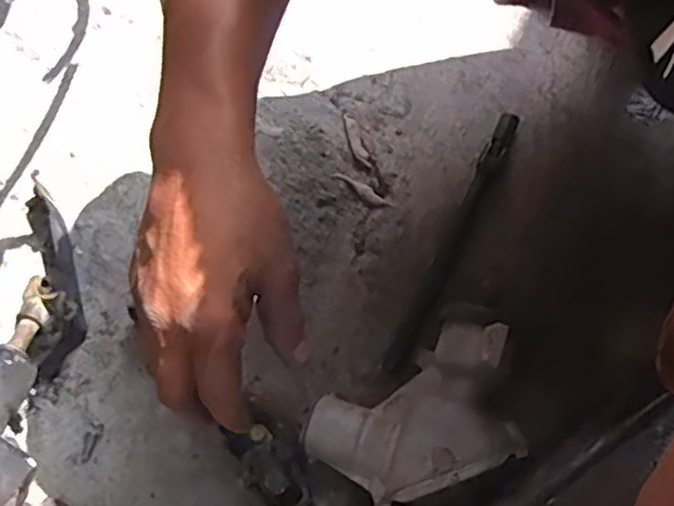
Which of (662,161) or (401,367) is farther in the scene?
(662,161)

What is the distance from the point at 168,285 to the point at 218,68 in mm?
108

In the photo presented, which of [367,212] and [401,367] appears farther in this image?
[367,212]

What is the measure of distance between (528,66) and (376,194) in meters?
0.193

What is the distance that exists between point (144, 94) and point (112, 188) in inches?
3.89

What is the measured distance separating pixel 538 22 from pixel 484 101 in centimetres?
9.8

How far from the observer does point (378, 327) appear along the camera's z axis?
604 millimetres

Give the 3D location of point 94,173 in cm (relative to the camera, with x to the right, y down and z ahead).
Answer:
(-22.7, -7.4, 63.6)

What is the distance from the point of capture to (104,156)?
642mm

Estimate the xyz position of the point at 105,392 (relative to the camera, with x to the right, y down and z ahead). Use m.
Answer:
(-0.197, 0.118, 0.564)

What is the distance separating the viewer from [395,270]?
61.7cm

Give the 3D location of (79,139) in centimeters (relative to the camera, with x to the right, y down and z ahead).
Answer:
(-24.5, -10.8, 64.9)

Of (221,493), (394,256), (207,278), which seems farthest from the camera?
(394,256)

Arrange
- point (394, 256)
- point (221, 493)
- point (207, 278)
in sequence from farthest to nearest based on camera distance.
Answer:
point (394, 256) > point (221, 493) > point (207, 278)

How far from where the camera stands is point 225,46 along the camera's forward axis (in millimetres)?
343

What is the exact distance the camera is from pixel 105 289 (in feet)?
1.950

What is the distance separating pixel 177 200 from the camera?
1.083ft

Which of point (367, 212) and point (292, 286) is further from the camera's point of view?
point (367, 212)

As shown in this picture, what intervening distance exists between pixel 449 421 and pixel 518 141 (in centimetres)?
29.9

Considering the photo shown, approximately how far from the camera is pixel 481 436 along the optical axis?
18.63 inches

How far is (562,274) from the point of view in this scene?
617mm

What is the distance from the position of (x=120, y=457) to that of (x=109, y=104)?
33.2 cm

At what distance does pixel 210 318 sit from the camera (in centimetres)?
32.5
